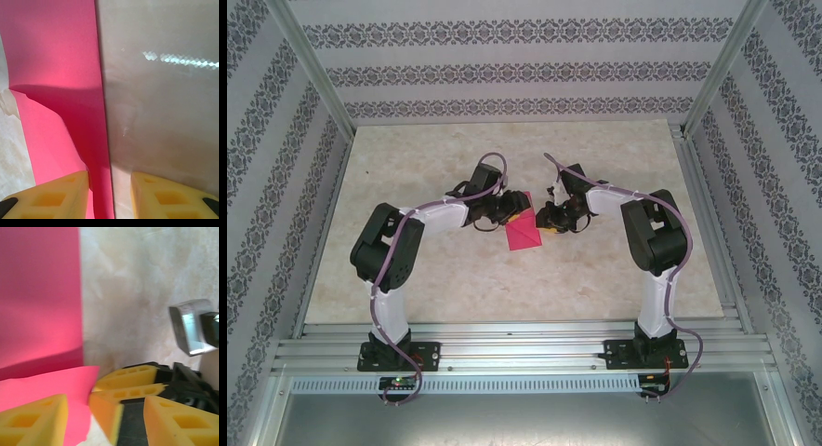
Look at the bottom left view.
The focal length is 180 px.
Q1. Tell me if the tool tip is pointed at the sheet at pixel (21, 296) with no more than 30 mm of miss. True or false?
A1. False

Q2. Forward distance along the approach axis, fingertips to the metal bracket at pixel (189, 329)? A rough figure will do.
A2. 41 mm

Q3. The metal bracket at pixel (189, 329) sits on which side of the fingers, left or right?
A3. Right

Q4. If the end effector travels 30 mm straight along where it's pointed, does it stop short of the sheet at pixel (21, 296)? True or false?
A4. True

